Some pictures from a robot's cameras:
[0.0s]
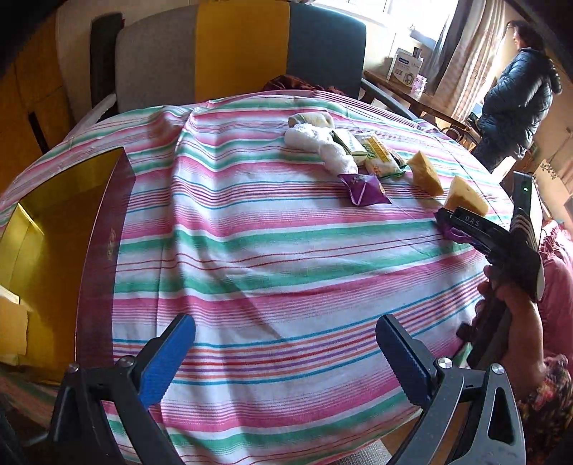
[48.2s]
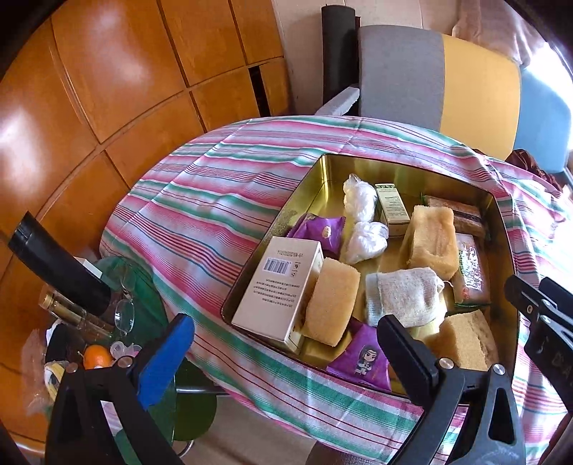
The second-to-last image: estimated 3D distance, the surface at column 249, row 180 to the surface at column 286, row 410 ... 24 cm.
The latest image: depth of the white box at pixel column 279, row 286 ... 18 cm.
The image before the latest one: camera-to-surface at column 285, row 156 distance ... 29 cm.
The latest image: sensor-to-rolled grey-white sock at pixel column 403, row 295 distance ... 16 cm.
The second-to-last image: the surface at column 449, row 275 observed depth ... 22 cm.
